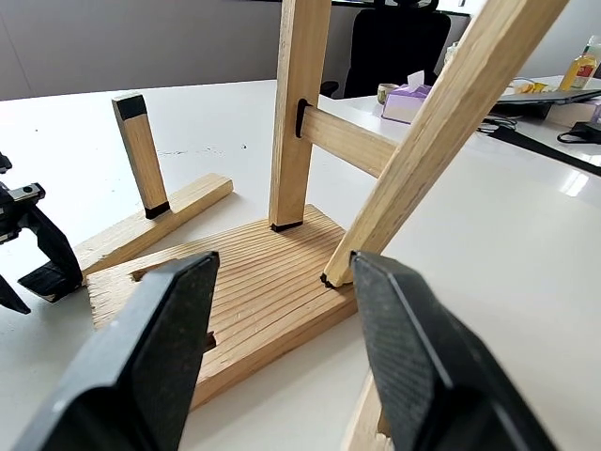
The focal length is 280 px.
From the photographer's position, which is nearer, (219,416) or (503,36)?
(503,36)

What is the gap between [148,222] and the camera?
28.8 cm

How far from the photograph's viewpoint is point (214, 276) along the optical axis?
0.099 meters

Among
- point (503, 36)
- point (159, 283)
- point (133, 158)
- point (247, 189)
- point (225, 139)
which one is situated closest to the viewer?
point (159, 283)

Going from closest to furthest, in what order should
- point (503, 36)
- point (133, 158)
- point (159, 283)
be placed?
point (159, 283)
point (503, 36)
point (133, 158)

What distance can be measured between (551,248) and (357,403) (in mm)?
295

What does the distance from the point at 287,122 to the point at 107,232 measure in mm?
200

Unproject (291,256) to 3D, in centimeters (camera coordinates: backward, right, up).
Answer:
(-24.7, -0.4, -1.3)

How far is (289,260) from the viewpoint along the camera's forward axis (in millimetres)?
242

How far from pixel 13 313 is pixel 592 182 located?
74.6cm

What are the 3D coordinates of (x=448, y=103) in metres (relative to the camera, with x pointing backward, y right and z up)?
(-0.132, 0.071, 0.064)

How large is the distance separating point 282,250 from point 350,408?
0.424 feet

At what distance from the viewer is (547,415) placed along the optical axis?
0.607ft

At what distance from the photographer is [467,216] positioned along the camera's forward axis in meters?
0.358

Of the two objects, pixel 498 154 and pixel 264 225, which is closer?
pixel 264 225

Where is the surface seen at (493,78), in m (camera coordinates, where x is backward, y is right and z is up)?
(-0.124, 0.087, 0.071)

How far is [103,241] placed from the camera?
0.869 feet

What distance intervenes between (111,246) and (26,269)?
0.251ft

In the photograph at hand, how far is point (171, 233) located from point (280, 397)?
20.2 cm

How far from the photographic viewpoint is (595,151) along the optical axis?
560 millimetres

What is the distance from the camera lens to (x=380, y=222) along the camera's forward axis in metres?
0.176

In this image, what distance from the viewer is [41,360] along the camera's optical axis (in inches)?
7.62

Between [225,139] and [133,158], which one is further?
[225,139]
